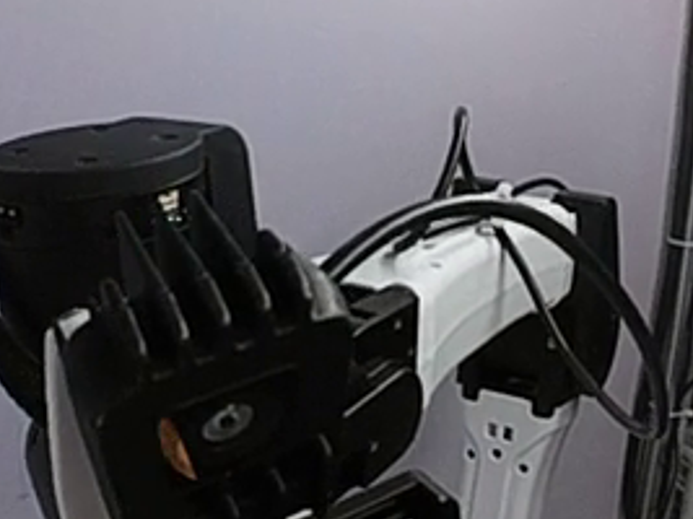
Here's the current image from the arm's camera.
- Straight-line distance, the spot at (564, 136) to the spot at (676, 115) (centimetres)?
- 10.4 centimetres
- The spot at (606, 473) to the spot at (221, 232), how far (centimetres)?
- 76.9 centimetres
- Could you estimate how far the spot at (606, 473) is from the camera (centimetres)?
- 79.8 centimetres
- Which object, the spot at (185, 496) or the spot at (644, 37), has more distance to the camera?
- The spot at (644, 37)
- Let me know the depth of the spot at (221, 232). Report lengths in centimetres.
- 10.7 centimetres
- The spot at (564, 136) is how far from the camera (centimetres)?
- 67.8 centimetres
